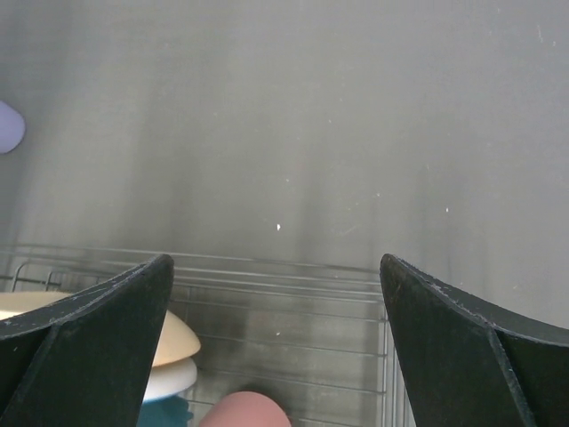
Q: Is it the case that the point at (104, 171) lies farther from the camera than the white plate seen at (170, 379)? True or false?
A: true
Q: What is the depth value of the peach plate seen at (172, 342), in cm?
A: 24.3 centimeters
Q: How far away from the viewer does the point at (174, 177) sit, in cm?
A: 40.1 centimeters
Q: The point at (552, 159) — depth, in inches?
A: 13.1 inches
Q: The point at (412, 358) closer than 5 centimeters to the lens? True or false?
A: false
